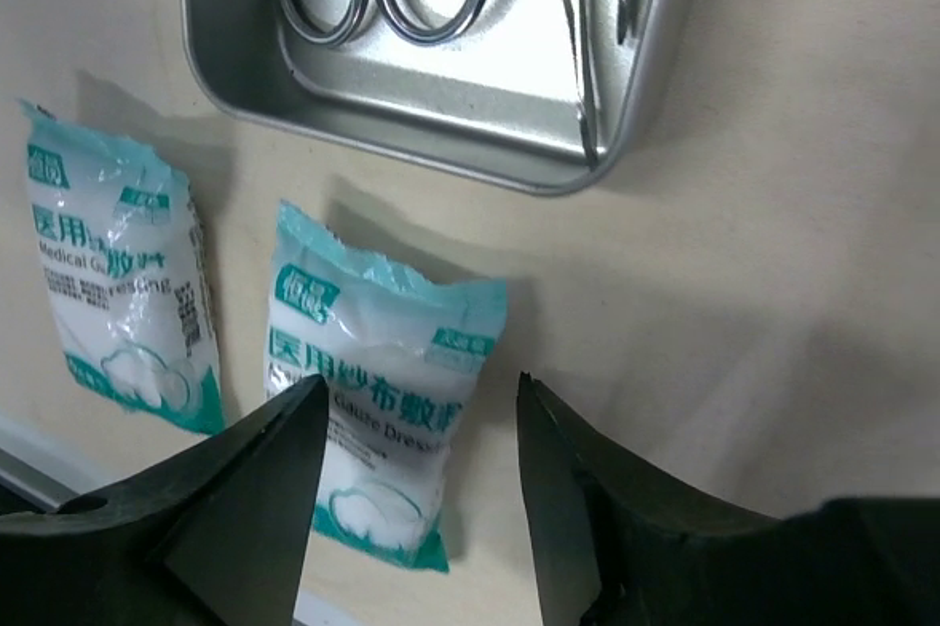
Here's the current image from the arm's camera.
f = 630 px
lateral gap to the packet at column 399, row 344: Left: 0.4 centimetres
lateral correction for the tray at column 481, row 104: Right
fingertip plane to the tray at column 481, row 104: 3.2 centimetres
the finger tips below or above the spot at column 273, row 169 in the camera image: Below
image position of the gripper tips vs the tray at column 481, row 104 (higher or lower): Lower
